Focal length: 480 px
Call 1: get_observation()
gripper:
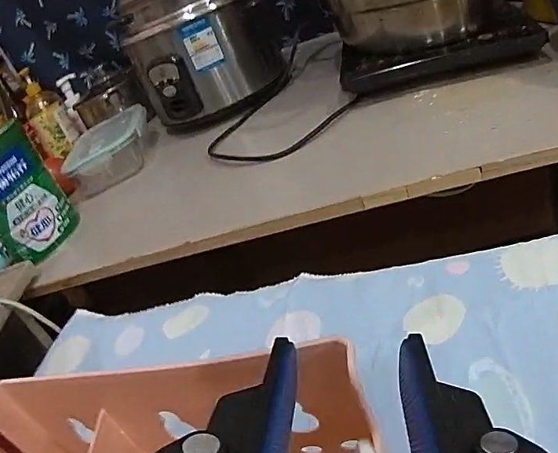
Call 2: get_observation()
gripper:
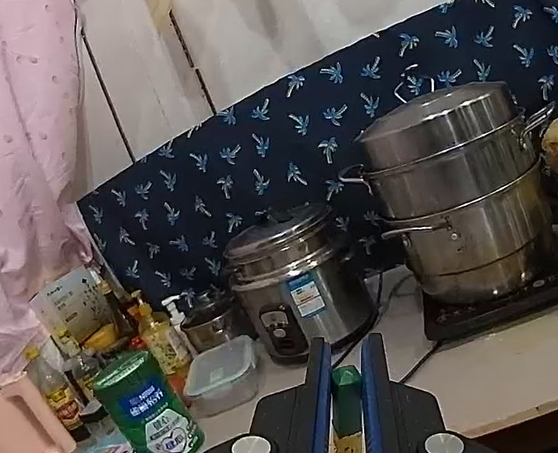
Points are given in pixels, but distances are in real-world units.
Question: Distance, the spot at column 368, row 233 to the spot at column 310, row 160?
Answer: 21.9 centimetres

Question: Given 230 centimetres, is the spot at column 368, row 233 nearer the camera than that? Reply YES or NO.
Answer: YES

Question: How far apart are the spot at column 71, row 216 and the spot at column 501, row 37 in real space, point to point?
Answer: 117.4 centimetres

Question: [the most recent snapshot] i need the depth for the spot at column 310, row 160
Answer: 109.8 centimetres

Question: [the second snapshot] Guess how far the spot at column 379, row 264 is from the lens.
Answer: 115.9 centimetres

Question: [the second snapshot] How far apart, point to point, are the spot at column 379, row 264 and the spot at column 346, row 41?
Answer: 55.1 centimetres

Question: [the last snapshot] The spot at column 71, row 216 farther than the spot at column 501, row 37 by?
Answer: 35.2 centimetres

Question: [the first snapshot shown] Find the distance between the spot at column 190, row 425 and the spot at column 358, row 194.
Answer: 30.3 centimetres

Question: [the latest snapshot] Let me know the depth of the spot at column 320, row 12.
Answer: 111.4 centimetres

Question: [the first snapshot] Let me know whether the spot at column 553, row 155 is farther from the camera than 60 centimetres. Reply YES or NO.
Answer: NO

